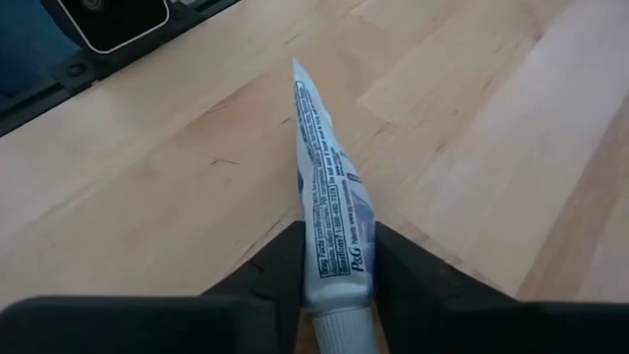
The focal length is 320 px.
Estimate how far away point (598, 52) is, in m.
0.148
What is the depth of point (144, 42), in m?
0.151
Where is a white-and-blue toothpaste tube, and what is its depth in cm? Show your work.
Pixel: (329, 187)
Opposite edges: (303, 208), (371, 204)
Size in pixels = √((371 - 303)² + (208 - 204)²) = 68 px
Actual size ≈ 2.0 cm
Distance = focal length · actual size / size in pixels = 320 · 2.0 / 68 = 9.4 cm
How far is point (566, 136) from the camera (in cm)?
12.5
